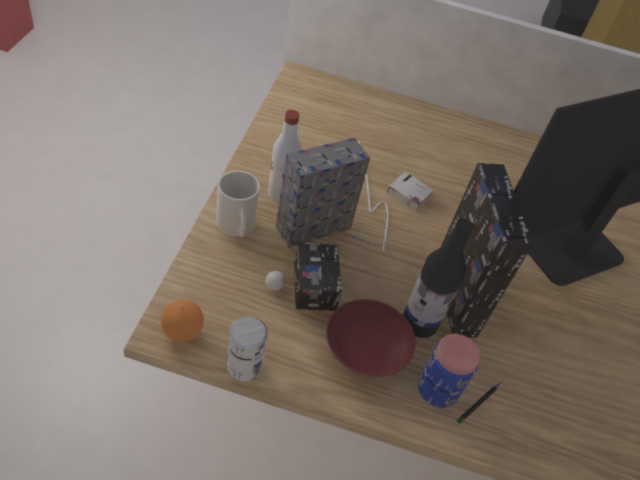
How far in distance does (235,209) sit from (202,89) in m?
1.582

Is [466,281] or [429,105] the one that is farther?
[429,105]

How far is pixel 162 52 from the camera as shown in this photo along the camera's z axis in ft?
9.693

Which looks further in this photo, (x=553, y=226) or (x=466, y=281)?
(x=553, y=226)

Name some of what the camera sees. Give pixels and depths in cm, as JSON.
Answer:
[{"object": "bottle", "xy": [280, 150], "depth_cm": 143.1}, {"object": "monitor", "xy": [581, 185], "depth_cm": 134.7}]

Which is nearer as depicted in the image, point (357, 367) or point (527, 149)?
point (357, 367)

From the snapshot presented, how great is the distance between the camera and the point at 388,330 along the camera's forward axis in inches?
52.80

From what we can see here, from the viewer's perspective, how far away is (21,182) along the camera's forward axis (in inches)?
92.64

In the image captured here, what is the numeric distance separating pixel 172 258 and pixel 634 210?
1.396 metres

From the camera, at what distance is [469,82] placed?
1.789 meters

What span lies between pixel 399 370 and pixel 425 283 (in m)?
0.168

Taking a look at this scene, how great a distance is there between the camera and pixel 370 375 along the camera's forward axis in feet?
4.048

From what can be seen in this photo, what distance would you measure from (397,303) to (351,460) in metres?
0.680

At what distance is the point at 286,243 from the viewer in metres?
1.454

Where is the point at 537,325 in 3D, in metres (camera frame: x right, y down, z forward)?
(0.457, 0.180, 1.417)

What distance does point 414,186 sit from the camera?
160.0cm

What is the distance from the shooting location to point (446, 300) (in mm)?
1258

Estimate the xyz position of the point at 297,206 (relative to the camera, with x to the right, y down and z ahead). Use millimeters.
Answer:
(-45, -67, 1356)
